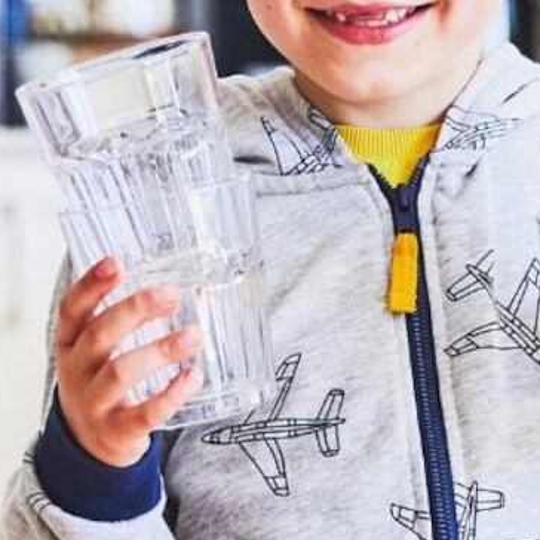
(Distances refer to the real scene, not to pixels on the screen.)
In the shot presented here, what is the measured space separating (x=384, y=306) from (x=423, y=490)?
99mm

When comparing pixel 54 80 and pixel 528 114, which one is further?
pixel 528 114

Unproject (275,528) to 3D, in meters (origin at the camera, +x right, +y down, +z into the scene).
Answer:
(0.00, 0.13, 1.06)

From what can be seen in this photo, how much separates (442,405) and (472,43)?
189mm

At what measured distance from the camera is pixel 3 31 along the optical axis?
11.0 ft

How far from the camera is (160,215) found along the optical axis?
3.17 feet

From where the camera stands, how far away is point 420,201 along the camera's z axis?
112cm

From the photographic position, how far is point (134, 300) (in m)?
0.94

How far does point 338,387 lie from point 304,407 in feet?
0.06

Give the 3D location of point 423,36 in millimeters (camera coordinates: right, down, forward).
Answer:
(75, -115, 1054)

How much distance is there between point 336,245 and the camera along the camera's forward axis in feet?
3.64

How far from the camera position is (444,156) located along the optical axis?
1.12 metres

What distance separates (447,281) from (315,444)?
0.11 metres

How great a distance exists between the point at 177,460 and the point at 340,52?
0.22m

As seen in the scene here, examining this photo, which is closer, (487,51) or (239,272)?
(239,272)

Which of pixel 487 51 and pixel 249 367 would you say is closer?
pixel 249 367

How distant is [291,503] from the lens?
41.9 inches

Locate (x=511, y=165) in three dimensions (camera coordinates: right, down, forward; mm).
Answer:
(128, -56, 1137)

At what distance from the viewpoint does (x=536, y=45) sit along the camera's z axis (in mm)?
3549

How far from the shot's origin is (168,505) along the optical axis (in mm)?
1114

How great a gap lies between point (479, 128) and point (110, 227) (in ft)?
0.81
